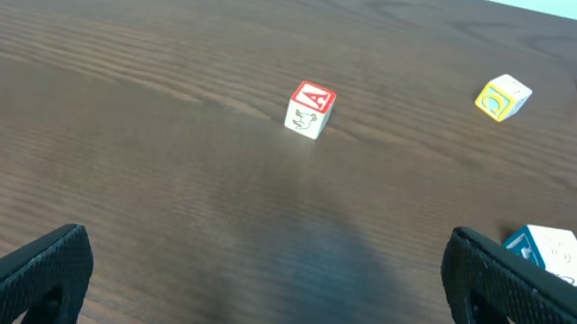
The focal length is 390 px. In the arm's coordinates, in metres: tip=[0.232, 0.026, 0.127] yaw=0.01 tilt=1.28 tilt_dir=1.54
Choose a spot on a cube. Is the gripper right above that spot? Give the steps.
Cube: at (547, 246)
Spot straight below the gripper: below the picture
Error right in the picture ~ 0.198 m
Error up in the picture ~ 0.073 m
Picture right, in the arm's axes = (cos(yaw), sin(yaw)) = (cos(0.01), sin(0.01)) = (1.000, 0.010)
Picture up, in the arm's axes = (-sin(yaw), cos(yaw)) = (-0.010, 1.000)
Move = error right * picture right + error up * picture up = 0.198 * (1.000, 0.010) + 0.073 * (-0.010, 1.000) = (0.197, 0.075) m
Goal = tip + move = (0.232, 0.026) + (0.197, 0.075) = (0.429, 0.101) m
Length of the move = sqrt(0.197**2 + 0.075**2) = 0.211 m
Lined up (within 0.02 m)? 0.211 >= 0.02, so no
